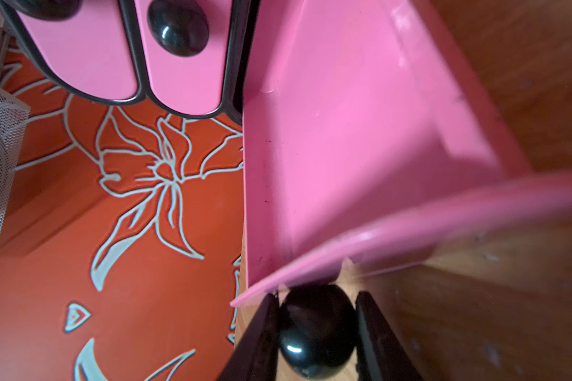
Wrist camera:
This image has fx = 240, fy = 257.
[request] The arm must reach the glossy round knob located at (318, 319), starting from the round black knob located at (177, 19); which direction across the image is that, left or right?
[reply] Right.
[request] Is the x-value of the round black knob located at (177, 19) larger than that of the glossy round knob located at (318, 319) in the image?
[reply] No.
